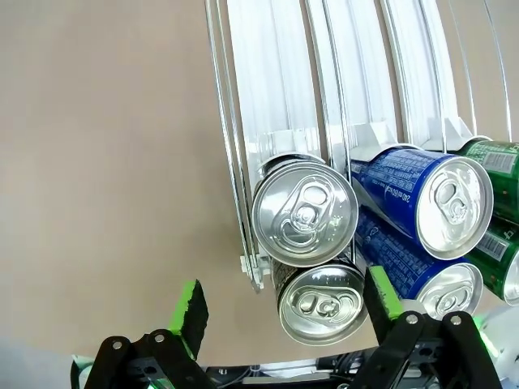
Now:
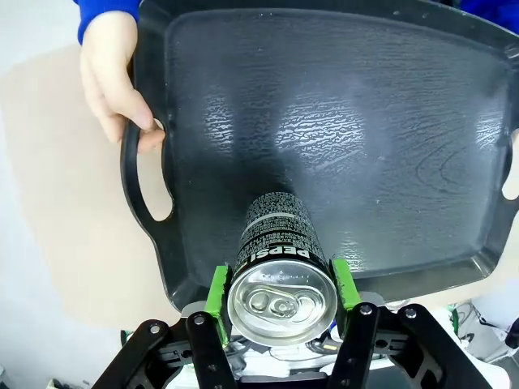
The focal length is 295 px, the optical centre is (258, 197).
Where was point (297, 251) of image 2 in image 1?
moved
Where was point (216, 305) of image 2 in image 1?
on the gripper
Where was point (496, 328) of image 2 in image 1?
out of view
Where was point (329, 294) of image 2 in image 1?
moved
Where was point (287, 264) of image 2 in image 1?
moved
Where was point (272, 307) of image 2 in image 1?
moved
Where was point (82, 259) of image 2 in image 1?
out of view
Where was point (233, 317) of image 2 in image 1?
moved
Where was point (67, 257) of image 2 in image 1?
out of view
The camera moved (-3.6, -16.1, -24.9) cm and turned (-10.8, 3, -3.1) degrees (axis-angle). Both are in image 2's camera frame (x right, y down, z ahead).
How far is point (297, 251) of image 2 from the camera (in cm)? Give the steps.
Same point in image 1: it moved, so can't triangulate
Estimated depth ≈ 13.1 cm
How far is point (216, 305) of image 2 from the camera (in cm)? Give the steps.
Same point in image 1: it moves with the camera, so can't triangulate
Estimated depth ≈ 11.7 cm
